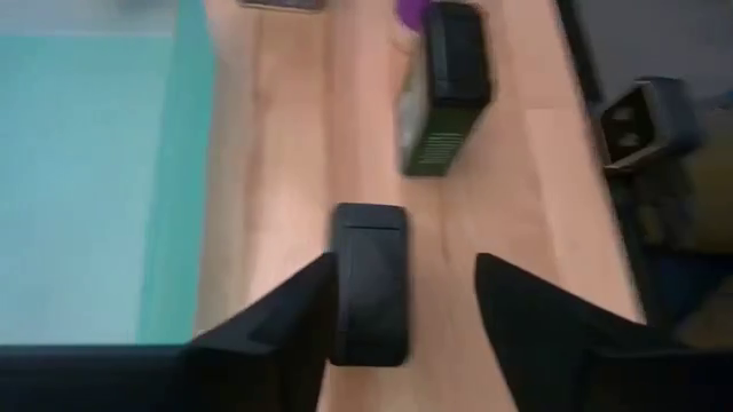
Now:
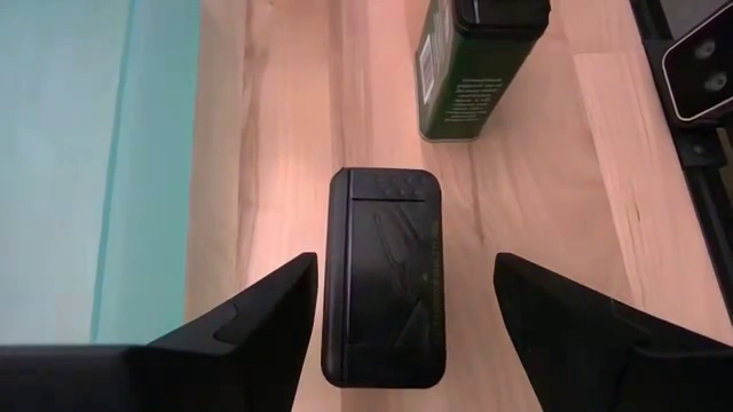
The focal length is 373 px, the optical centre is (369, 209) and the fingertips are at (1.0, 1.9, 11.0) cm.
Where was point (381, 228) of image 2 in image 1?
[367, 249]
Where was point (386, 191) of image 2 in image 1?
[371, 221]
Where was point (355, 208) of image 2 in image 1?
[348, 234]
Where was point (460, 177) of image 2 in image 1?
[430, 208]
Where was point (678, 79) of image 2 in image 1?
[608, 134]
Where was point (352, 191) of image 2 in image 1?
[346, 221]
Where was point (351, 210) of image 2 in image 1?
[344, 235]
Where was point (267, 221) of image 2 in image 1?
[269, 241]
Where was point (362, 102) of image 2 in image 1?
[350, 143]
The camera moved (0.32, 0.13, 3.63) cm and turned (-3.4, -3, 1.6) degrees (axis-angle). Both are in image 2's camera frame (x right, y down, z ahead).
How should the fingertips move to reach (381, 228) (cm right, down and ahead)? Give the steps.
Match in image 1: (367, 249)
Lens distortion: small
With the camera's turn undone = (367, 249) rotated by (3.4, 3, -1.6) degrees = (387, 227)
Disparity in x = 387 - 381 = 6 px, too small to triangulate
Estimated depth ≈ 9.8 cm
Right of the camera = (x - centre x) * depth / focal length = (381 - 369) * 9.8 / 373 = 0.3 cm
Down from the camera = (y - centre y) * depth / focal length = (228 - 209) * 9.8 / 373 = 0.5 cm
From the fingertips = (right, down, depth) - fingertips = (0.3, 0.5, 9.8) - (1.0, 1.9, 11.0) = (-0.7, -1.4, -1.2) cm
Would the fingertips close on that exact spot? maybe
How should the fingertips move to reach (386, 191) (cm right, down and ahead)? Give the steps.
Match in image 1: (371, 221)
Lens distortion: small
With the camera's turn undone = (371, 221) rotated by (3.4, 3, -1.6) degrees = (391, 199)
Disparity in y = 199 - 191 = 8 px, too small to triangulate
Estimated depth ≈ 10.1 cm
Right of the camera = (x - centre x) * depth / focal length = (386 - 369) * 10.1 / 373 = 0.5 cm
Down from the camera = (y - centre y) * depth / focal length = (191 - 209) * 10.1 / 373 = -0.5 cm
From the fingertips = (right, down, depth) - fingertips = (0.5, -0.5, 10.1) - (1.0, 1.9, 11.0) = (-0.5, -2.4, -0.9) cm
Would the fingertips close on that exact spot? no
